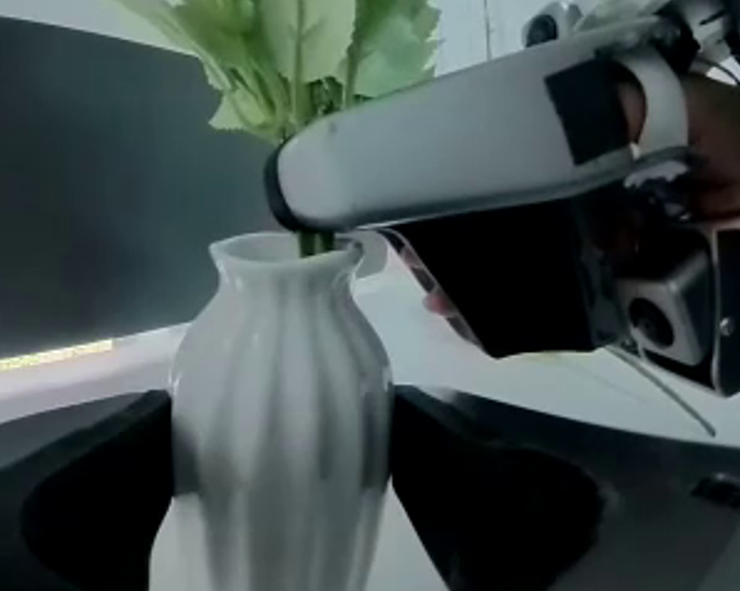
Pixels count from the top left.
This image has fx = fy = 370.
Query: What is the distance between the camera and the white ribbed vase at pixel <274, 450>?
Result: 73 millimeters.
Query: From this vantage point, how far off is the spot at pixel <304, 306>?
Result: 78 millimeters.
Query: How far do you reckon the spot at pixel <304, 306> is from the white ribbed vase at pixel <274, 450>?
Result: 30 millimeters.
Query: Let me know how far beyond the spot at pixel <63, 222> the spot at pixel <564, 383> sits along the viewing direction.
Result: 93 millimeters.
